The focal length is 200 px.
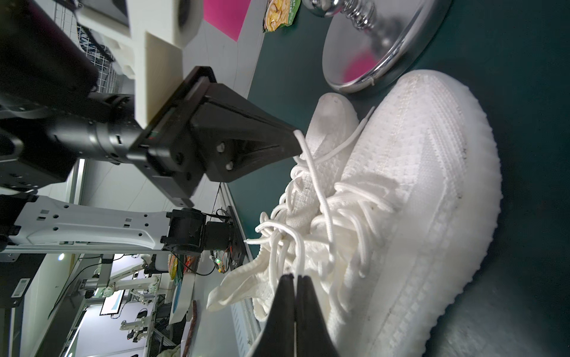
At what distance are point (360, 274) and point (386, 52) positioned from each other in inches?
7.20

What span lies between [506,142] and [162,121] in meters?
0.21

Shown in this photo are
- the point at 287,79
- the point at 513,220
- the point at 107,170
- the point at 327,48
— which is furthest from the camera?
the point at 107,170

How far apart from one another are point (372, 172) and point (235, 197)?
44.5cm

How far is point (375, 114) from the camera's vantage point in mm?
160

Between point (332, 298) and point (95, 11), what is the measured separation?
201 millimetres

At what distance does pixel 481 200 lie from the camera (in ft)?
0.35

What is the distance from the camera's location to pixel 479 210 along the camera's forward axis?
0.349 ft

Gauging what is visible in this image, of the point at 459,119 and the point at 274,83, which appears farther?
the point at 274,83

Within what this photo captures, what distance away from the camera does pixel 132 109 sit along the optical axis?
15.5 centimetres

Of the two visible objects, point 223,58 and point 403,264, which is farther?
point 223,58

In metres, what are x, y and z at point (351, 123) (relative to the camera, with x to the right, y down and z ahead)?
(0.063, -0.049, 0.204)

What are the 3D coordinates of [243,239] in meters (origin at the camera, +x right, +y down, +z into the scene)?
(-0.098, 0.128, 0.430)

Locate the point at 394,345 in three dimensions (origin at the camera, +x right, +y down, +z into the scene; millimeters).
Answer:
(61, 92, 116)

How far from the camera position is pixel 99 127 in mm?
158

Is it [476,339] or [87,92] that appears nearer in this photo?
[476,339]

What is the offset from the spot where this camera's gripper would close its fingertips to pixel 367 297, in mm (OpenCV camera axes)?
(44, 14, 17)

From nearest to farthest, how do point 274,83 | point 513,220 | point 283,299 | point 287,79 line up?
point 283,299 < point 513,220 < point 287,79 < point 274,83

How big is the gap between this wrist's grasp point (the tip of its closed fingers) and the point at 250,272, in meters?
0.11

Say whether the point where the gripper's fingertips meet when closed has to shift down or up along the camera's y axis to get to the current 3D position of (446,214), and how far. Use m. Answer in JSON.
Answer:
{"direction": "up", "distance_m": 0.031}

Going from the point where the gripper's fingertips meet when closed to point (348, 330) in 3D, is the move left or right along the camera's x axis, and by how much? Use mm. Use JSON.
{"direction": "right", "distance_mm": 32}

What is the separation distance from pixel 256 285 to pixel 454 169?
172 millimetres

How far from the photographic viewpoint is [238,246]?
436 millimetres

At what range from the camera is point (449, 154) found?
11.3 centimetres

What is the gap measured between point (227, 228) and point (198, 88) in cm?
40.0

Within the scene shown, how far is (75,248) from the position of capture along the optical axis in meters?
0.46

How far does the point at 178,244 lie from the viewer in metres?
0.42
